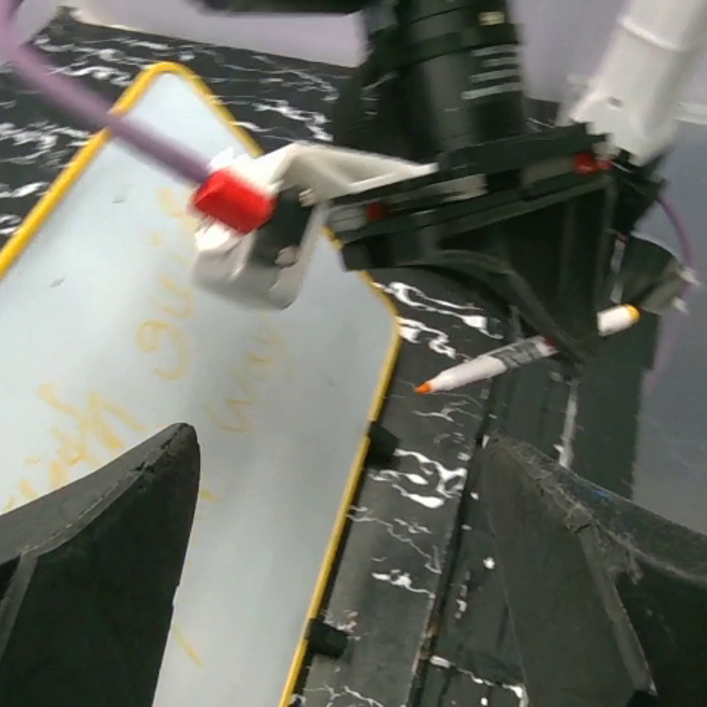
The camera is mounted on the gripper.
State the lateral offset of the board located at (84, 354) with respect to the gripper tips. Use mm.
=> 132 mm left.
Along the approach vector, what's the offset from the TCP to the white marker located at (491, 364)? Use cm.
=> Roughly 9.2 cm.
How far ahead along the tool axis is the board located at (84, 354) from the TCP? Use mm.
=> Roughly 128 mm.
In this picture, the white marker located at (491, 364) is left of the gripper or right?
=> Right.
